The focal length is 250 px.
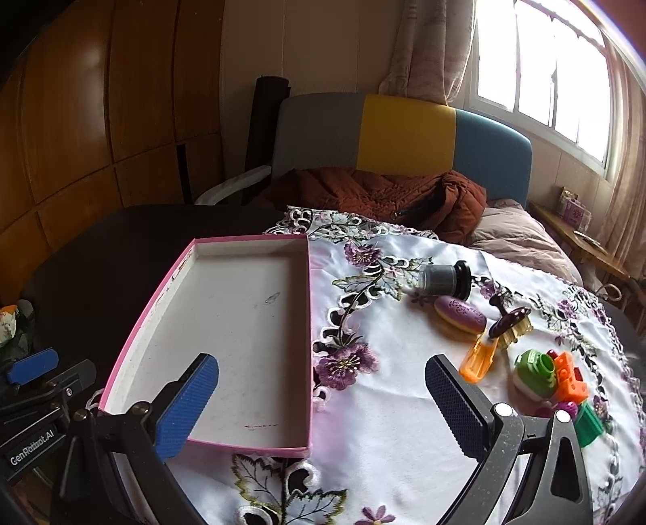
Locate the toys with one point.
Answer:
[549,378]

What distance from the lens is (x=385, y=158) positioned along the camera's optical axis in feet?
2.695

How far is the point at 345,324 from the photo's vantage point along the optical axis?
0.867 feet

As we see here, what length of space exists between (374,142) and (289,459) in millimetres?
958

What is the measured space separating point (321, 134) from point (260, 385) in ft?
3.108

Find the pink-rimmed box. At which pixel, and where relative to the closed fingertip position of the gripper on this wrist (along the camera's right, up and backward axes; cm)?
(170,301), offset (-19.4, 1.2, -14.5)

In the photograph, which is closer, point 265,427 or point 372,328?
point 265,427

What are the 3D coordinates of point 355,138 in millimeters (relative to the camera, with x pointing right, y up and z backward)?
(131, 547, -826)

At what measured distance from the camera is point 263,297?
0.946 feet

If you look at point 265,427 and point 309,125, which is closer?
point 265,427

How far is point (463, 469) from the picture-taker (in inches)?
5.23

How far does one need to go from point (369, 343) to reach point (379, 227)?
0.272m

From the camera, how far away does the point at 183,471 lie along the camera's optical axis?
12.5 cm

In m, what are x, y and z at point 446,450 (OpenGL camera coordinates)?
(0.103, -0.137, -0.150)

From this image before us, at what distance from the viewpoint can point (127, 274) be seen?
325mm

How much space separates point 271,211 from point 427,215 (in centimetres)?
40.3

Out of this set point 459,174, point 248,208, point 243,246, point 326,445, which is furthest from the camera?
point 459,174

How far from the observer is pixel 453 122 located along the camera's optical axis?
0.696m

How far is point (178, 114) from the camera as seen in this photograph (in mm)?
835
